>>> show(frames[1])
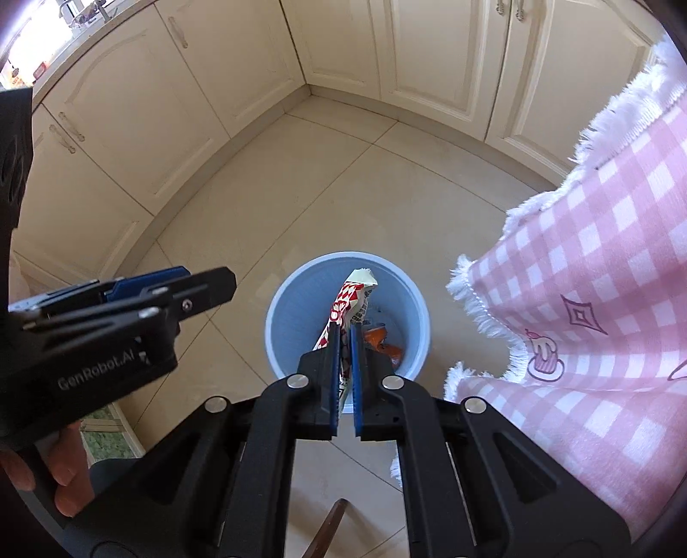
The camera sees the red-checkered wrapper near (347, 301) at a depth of 126 mm.
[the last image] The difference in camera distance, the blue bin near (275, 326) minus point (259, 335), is -251 mm.
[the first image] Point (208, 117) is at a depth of 750 mm.
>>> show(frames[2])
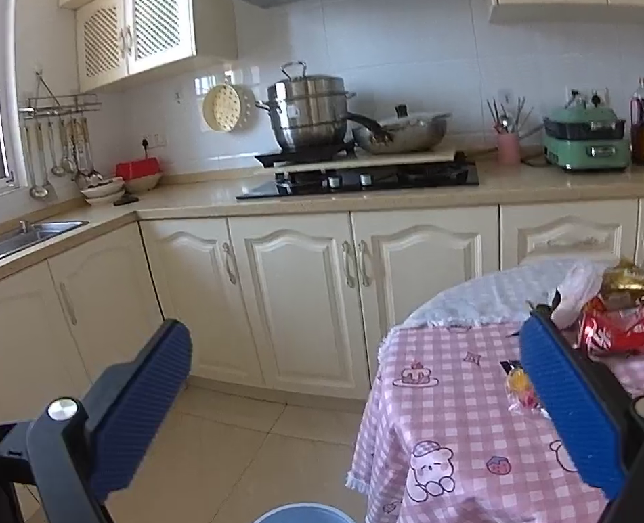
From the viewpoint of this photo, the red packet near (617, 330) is 409 mm away.
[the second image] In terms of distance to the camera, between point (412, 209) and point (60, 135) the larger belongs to point (60, 135).
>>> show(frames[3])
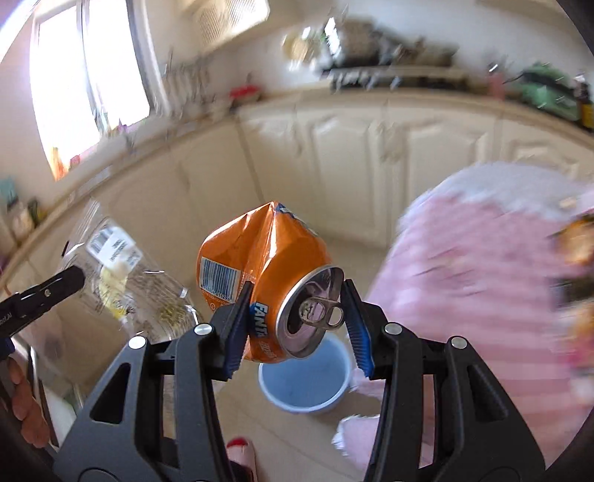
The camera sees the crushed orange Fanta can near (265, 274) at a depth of 102 mm.
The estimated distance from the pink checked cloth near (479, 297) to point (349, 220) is 974 mm.
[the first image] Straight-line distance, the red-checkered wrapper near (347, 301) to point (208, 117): 960 mm.
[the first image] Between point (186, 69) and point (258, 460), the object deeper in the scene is point (186, 69).
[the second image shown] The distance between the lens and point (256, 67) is 1648 mm.
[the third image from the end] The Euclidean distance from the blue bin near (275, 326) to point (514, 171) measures 824 mm.
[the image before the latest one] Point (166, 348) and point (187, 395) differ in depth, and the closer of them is point (166, 348).
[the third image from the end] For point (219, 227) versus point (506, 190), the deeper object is point (219, 227).
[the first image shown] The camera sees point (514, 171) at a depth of 696 mm.
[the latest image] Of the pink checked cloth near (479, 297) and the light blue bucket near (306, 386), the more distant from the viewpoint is the light blue bucket.
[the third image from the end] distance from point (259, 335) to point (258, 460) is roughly 646 mm
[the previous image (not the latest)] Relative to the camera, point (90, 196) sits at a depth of 1649 mm.
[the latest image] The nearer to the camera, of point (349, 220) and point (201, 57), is point (349, 220).
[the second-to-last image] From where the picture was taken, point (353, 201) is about 1121 mm away.
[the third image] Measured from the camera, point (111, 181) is 698 mm away.
